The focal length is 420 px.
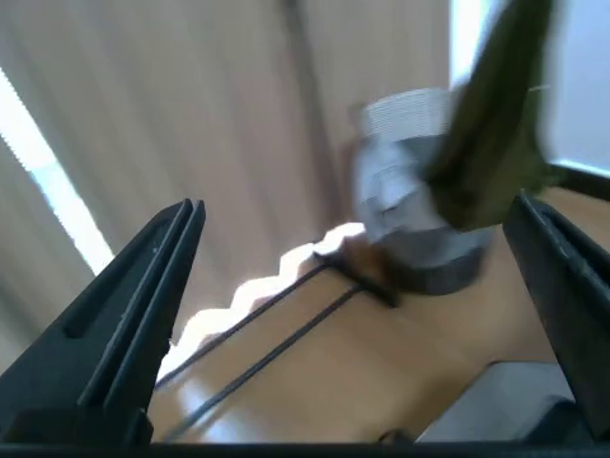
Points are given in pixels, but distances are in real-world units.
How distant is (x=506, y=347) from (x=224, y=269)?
79.6 centimetres

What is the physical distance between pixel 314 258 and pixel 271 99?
53.3 centimetres

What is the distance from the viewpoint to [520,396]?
2.062 feet

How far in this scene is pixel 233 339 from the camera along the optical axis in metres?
1.20

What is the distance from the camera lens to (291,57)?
111.8 cm

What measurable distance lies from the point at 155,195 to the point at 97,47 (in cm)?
34.4

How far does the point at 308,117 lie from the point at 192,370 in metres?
0.78

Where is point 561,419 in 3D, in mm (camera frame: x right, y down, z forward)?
(374, 278, 586)

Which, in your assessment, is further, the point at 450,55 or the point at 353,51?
the point at 450,55

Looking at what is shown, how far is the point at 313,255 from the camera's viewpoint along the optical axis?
55.69 inches

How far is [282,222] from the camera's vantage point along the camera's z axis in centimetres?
133.8

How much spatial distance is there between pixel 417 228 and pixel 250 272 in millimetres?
584

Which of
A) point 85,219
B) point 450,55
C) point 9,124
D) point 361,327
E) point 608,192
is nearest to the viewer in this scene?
point 9,124

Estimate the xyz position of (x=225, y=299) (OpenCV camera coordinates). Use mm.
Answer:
(-240, 215, 1285)

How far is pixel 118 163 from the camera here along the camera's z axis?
0.97 meters

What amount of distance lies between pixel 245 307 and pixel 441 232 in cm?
64.1

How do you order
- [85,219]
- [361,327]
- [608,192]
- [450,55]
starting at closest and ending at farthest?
[85,219] → [361,327] → [608,192] → [450,55]

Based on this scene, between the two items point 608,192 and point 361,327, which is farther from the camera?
point 608,192

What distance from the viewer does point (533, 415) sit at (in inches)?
23.61

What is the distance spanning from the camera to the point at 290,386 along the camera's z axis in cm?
104.4

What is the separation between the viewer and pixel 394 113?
1.25 m

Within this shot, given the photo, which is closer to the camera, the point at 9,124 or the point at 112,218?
the point at 9,124

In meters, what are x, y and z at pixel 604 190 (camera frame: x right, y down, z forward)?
(0.992, -0.129, 1.324)
